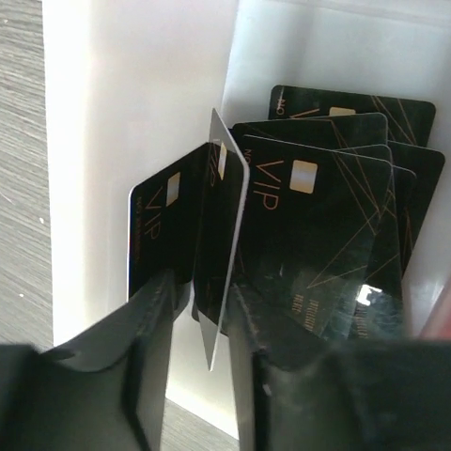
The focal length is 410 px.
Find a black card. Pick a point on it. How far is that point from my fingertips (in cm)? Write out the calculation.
Where the fingertips would meet: at (198, 280), depth ≈ 14.9 cm
Black card: at (295, 102), depth ≈ 14.2 cm
Forward = object depth - fingertip depth = 14.2 - 14.9 = -0.7 cm
Right of the fingertips ≈ 3.4 cm
Down from the fingertips ≈ -6.3 cm
Straight-line distance = √(forward² + right² + down²) = √((-0.7)² + 3.4² + (-6.3)²) = 7.2 cm
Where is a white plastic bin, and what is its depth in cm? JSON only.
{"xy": [113, 51], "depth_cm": 9.6}
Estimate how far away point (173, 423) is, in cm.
24.9
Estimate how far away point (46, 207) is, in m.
0.235
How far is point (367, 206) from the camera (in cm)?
13.2
